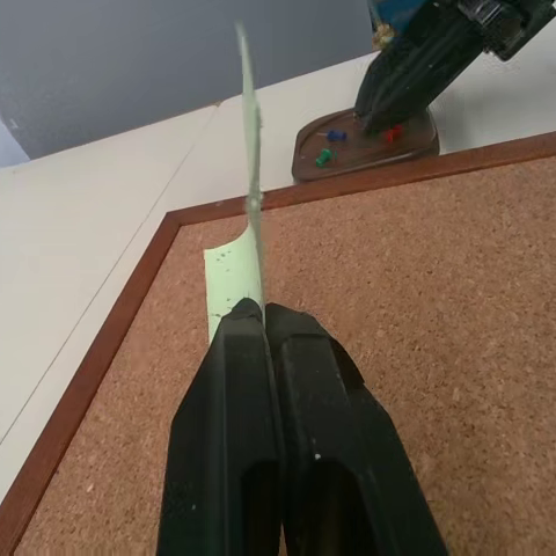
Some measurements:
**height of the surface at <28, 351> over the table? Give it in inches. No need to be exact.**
0 inches

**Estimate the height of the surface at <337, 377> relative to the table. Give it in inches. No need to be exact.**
4 inches

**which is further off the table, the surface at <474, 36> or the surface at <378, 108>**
the surface at <474, 36>

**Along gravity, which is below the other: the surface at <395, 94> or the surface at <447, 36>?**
the surface at <395, 94>

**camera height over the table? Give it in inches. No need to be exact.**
6 inches

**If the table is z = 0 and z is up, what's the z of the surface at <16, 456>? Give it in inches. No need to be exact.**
0 inches

